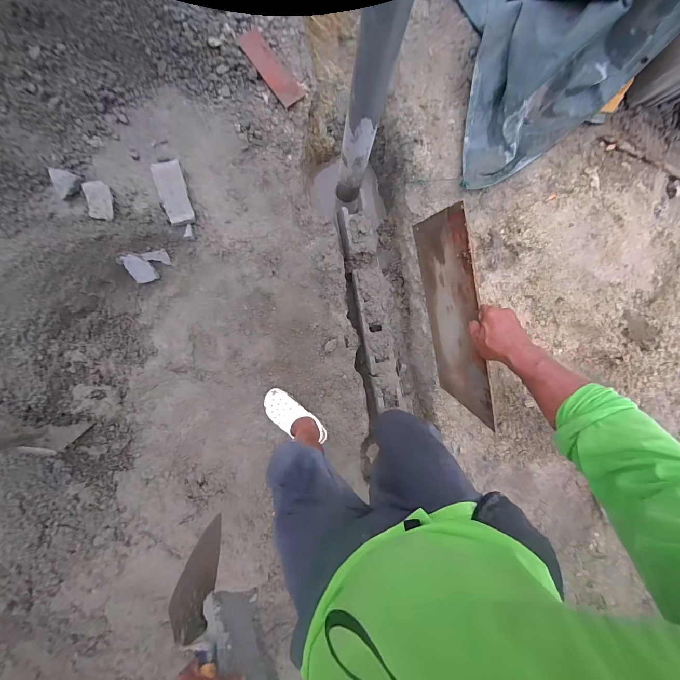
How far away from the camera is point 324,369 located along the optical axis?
1134mm

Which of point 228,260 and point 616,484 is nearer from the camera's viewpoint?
point 616,484

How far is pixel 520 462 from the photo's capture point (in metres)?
1.209

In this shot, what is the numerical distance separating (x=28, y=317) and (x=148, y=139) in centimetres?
69.9

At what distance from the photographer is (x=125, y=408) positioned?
104.3 cm

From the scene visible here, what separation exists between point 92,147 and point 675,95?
2.039 metres

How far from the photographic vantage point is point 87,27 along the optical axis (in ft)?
3.065

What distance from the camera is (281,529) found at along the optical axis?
52.5cm

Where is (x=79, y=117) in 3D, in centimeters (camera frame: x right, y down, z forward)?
(-85.3, -72.9, 100.2)

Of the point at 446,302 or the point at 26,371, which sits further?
the point at 26,371

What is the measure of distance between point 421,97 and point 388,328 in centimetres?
80.3

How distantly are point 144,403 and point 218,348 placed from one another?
312 millimetres

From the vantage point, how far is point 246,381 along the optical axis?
1118 millimetres

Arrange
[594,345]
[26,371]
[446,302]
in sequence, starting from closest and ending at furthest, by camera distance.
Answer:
[446,302]
[26,371]
[594,345]

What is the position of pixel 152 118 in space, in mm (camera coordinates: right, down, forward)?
(-634, -752, 1039)

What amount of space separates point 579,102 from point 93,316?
1756 mm

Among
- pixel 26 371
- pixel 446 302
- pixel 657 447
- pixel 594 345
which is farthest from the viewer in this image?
pixel 594 345

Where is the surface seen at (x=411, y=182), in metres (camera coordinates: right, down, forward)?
(0.255, -0.563, 1.094)

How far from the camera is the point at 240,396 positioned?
3.692 ft

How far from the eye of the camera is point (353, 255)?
1.151 metres

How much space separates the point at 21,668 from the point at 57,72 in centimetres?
216.5

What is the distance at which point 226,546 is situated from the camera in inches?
42.08
